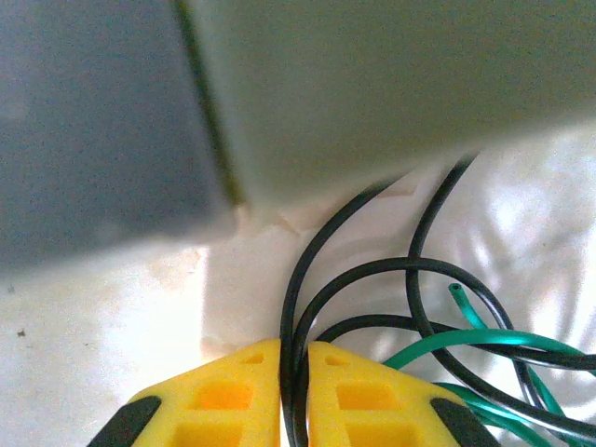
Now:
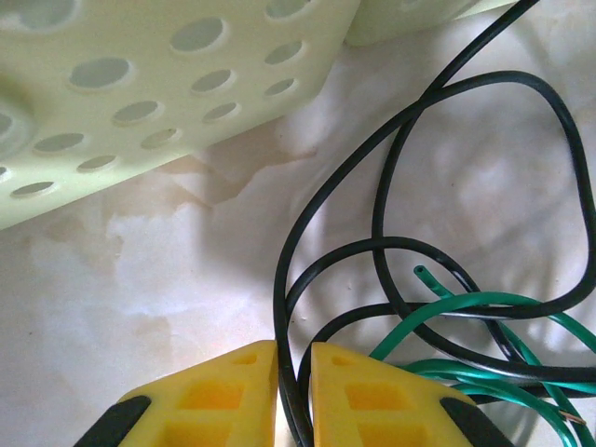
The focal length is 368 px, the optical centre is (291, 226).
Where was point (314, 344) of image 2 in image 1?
on the gripper
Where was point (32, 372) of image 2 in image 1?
[83, 382]
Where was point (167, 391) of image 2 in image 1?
on the gripper
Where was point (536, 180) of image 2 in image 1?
out of view
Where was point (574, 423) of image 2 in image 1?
out of view
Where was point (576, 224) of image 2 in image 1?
out of view
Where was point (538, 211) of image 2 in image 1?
out of view
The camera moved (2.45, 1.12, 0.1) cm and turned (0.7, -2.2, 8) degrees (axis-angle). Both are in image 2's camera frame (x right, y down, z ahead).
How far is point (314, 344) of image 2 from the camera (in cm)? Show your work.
Match in image 1: it moves with the camera, so can't triangulate
Depth ≈ 8.8 cm
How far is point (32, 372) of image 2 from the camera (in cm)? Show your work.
Match in image 1: (83, 382)
Lens distortion: small
Corrected for the turn = (83, 382) rotated by (-0.7, 2.2, -8) degrees = (124, 410)
Parallax in x = 124 − 32 = 92 px
Pixels from centre = 124 − 291 = -167 px
Depth = (focal length × move right − pixels from centre × move ahead) / parallax = (368 × 2.45 − (-167) × 0.1) / 92 = (901.6 − (-16.7)) / 92 = 918.3 / 92 = 10.0 cm
